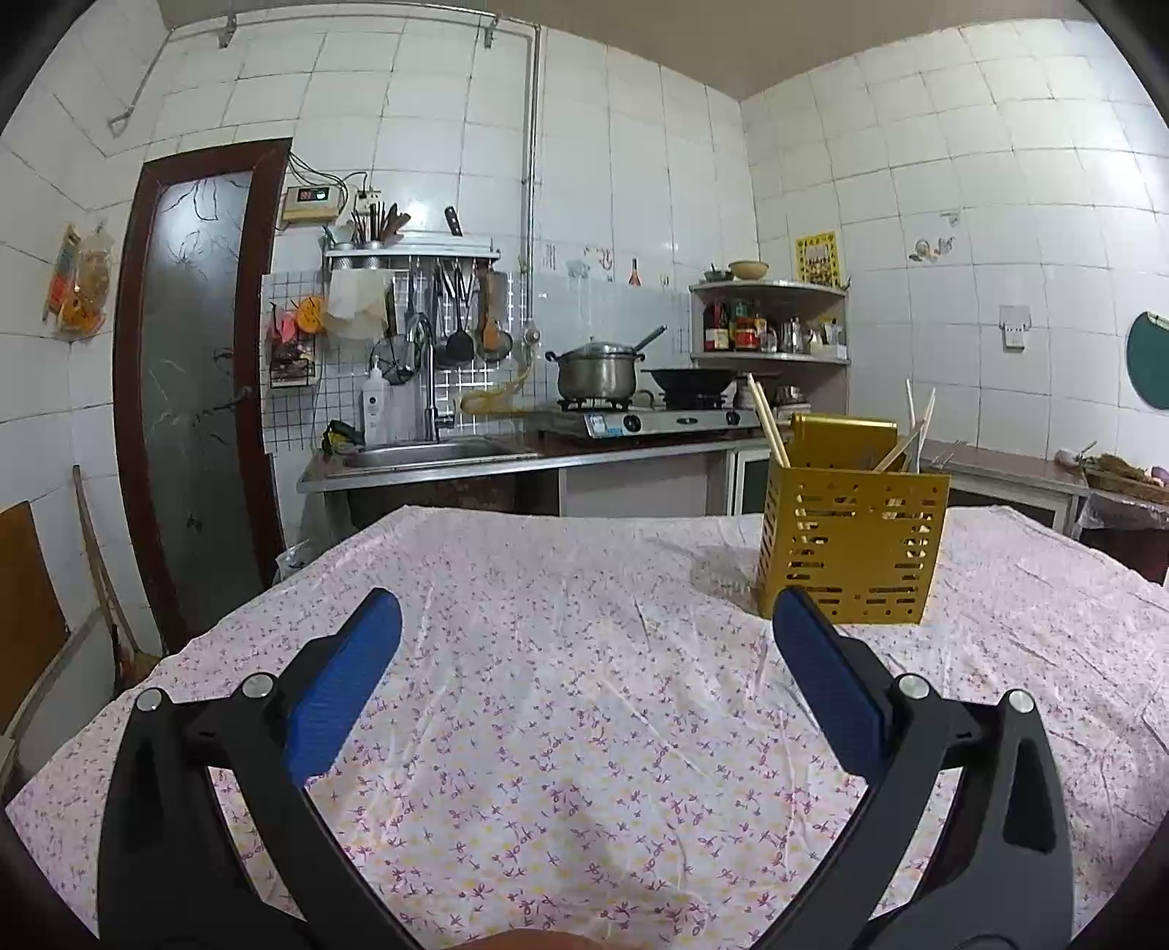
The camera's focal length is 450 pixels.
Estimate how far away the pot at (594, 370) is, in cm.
135.8
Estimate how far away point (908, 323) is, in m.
1.488
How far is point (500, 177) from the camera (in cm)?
144.6
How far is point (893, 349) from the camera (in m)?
1.576
